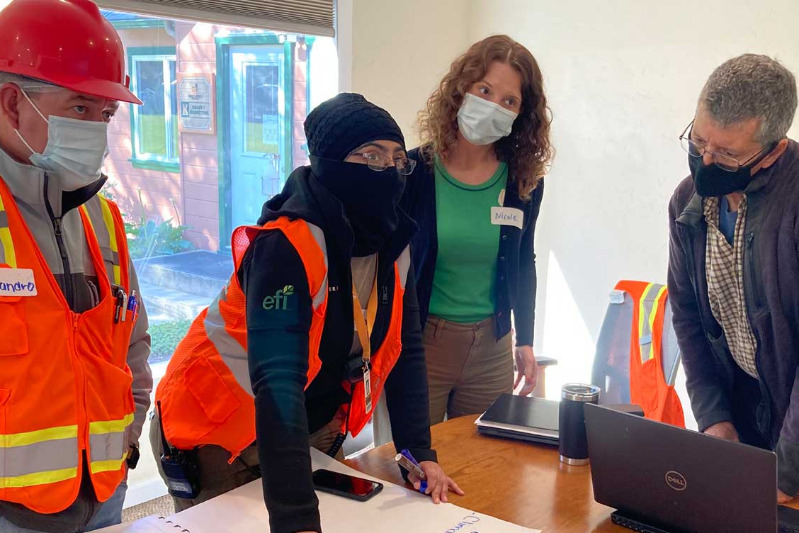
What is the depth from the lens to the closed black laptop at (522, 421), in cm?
186.9
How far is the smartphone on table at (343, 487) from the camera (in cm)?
152.1
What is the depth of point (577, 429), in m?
1.680
